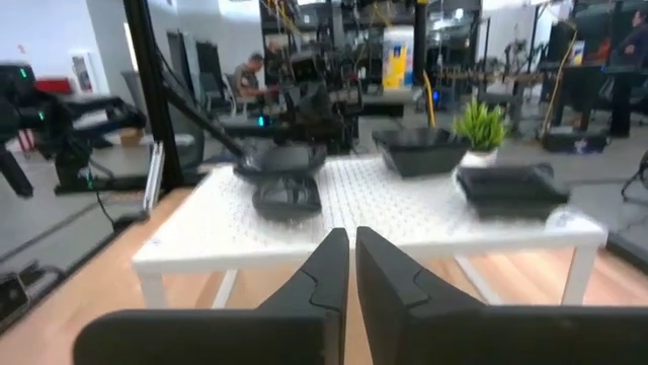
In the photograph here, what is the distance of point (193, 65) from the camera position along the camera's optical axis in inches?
197.31

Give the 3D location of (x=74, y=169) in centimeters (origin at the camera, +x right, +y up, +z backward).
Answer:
(-57.2, 3.3, -74.7)

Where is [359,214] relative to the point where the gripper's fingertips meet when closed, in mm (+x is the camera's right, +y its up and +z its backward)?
(19, -5, -151)

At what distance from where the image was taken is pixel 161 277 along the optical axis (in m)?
0.220

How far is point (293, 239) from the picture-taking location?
0.739 ft

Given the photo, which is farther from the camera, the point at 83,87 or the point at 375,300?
the point at 83,87

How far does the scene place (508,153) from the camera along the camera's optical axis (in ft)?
12.910

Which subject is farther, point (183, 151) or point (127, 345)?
point (183, 151)

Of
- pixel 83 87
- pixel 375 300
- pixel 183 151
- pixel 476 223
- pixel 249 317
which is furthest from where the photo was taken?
pixel 83 87

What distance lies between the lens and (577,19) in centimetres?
382.7

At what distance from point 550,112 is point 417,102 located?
411.8 centimetres

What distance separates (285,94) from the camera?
55.2 centimetres

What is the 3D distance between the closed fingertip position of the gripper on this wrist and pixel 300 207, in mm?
123

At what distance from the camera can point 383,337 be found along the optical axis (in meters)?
0.073

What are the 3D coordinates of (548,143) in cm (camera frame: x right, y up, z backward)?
(268.9, 48.7, -387.3)

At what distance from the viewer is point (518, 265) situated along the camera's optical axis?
41.4 cm

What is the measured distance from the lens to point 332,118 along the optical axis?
55.5 cm

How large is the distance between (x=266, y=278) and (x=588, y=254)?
326 mm

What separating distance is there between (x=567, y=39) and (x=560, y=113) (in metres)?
0.880

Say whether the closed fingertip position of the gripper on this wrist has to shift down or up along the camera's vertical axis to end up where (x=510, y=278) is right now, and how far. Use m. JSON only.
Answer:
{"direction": "down", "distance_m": 0.094}

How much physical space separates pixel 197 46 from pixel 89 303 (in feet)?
17.217

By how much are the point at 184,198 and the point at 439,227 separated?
591mm

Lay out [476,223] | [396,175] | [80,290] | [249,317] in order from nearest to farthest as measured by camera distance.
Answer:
[249,317], [476,223], [396,175], [80,290]

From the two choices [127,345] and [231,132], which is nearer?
[127,345]

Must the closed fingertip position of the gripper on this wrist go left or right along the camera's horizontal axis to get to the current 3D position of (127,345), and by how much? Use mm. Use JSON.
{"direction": "left", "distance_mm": 32}

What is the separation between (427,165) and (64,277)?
48.2cm

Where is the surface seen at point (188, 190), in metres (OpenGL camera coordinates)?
(-0.302, -0.013, -0.737)
